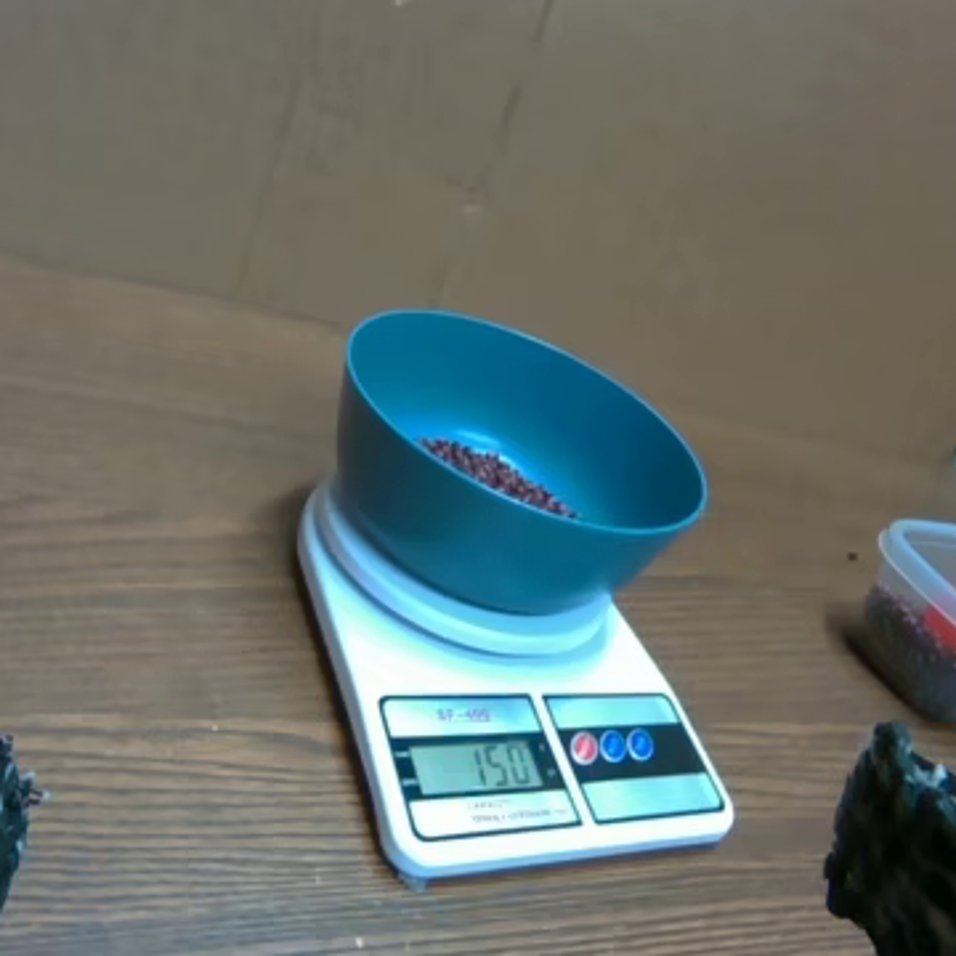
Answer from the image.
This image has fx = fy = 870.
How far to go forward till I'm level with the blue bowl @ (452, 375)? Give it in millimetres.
349 millimetres
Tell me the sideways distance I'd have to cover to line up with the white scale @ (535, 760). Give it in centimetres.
right 3.4 centimetres
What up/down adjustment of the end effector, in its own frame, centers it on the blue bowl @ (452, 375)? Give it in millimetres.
down 75 millimetres
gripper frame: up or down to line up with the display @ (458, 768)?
down
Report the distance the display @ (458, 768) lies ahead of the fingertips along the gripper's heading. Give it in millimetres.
157 millimetres
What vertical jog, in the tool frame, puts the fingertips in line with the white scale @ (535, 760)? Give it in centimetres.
down 16.4 centimetres
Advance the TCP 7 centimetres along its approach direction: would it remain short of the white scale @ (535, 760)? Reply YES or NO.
YES
